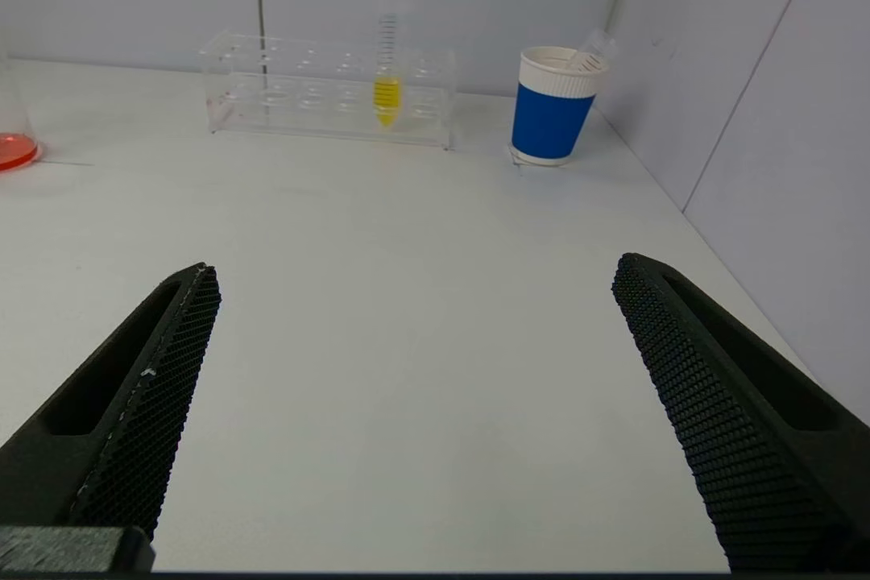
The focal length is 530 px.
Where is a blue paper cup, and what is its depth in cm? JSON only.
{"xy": [556, 89], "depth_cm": 44.9}
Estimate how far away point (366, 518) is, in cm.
21.9
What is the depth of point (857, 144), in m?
0.288
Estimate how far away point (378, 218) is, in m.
0.404
